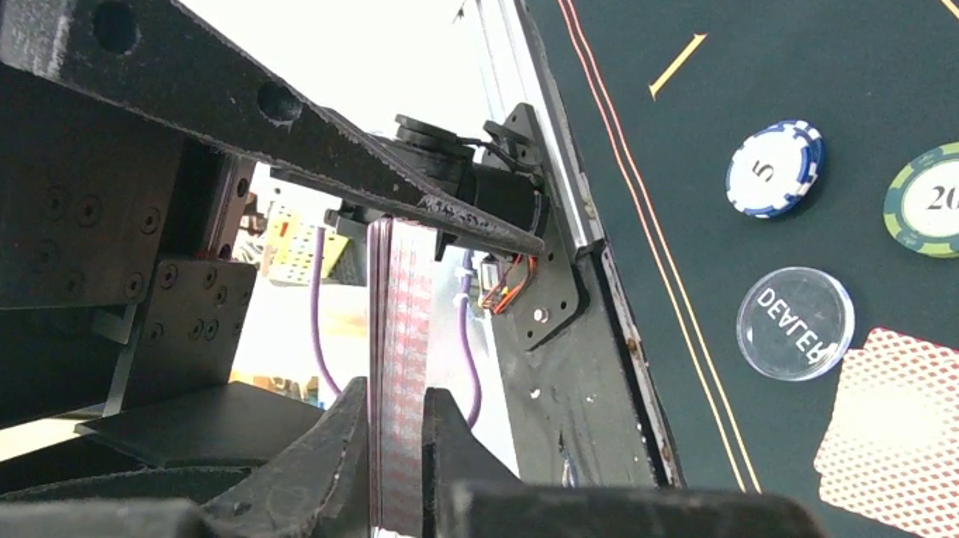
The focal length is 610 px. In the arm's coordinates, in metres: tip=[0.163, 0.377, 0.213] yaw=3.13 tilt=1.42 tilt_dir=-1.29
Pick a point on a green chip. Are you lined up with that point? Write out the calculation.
Green chip: pixel (956, 198)
Where the gripper would land if lowered vertically: (859, 448)
Gap right in the image: about 0.058 m
Gap up in the image: about 0.079 m
Image right, in the arm's axes = (cos(yaw), sin(yaw)) = (cos(3.13), sin(3.13)) = (-1.000, 0.012)
Image up, in the arm's axes = (-sin(yaw), cos(yaw)) = (-0.012, -1.000)
Move = gap right * image right + gap up * image up = 0.058 * (-1.000, 0.012) + 0.079 * (-0.012, -1.000) = (-0.059, -0.078) m
New position = tip + move = (0.163, 0.377) + (-0.059, -0.078) = (0.104, 0.299) m
Length of the move = sqrt((-0.059)^2 + (-0.078)^2) = 0.098 m
Lined up (within 0.02 m)? 0.098 >= 0.02, so no
